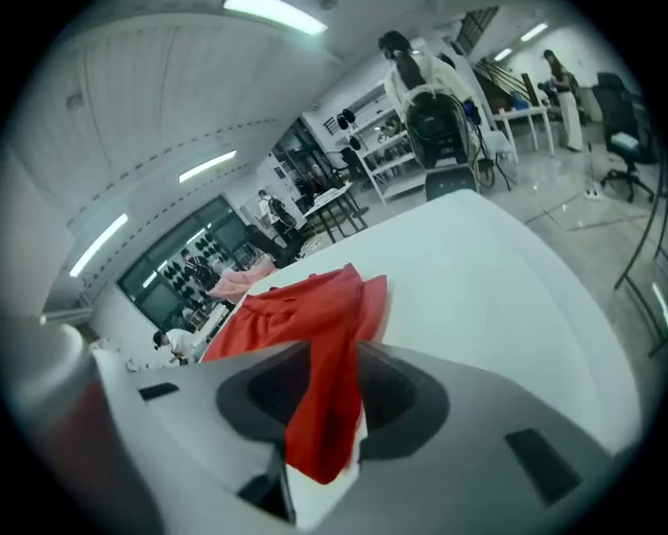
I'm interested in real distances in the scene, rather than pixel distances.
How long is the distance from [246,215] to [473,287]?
4.699m

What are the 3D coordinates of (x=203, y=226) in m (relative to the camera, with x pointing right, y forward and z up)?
(-3.470, 3.473, 1.019)

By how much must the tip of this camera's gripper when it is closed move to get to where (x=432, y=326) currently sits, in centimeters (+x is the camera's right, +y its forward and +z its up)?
(9.9, 1.8, -0.4)

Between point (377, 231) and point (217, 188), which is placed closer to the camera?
point (377, 231)

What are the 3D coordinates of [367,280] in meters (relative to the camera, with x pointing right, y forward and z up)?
(0.054, 0.235, -0.025)

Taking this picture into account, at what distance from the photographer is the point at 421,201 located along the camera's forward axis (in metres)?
2.118

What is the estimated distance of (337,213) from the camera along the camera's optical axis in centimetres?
407.9

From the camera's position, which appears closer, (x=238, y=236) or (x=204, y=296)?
(x=204, y=296)

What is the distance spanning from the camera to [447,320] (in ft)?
0.393

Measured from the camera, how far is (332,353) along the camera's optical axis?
0.505ft

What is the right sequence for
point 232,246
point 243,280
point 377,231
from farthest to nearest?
point 232,246, point 243,280, point 377,231

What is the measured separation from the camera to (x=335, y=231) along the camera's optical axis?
3.297 meters

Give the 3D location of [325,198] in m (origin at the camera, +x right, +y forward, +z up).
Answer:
(-0.094, 1.944, 0.855)

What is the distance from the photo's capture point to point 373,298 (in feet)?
0.608

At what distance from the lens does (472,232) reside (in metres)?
0.172

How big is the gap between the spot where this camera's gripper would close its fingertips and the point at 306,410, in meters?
0.102

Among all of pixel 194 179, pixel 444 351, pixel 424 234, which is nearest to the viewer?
pixel 444 351

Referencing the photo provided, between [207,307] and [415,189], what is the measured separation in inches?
208.77

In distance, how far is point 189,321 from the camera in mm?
2840

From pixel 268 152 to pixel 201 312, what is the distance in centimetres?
462.9

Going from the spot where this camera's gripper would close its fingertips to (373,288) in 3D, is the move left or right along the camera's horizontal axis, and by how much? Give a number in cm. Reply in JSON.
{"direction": "right", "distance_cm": 5.9}

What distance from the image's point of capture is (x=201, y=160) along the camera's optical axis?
7.210 ft

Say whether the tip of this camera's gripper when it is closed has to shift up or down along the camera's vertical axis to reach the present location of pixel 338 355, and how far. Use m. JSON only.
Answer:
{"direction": "down", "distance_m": 0.043}

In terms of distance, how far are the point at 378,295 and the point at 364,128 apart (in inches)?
120.72

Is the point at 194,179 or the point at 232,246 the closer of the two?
the point at 194,179

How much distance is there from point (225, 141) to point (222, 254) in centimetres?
278.9

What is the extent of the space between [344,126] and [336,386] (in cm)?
313.0
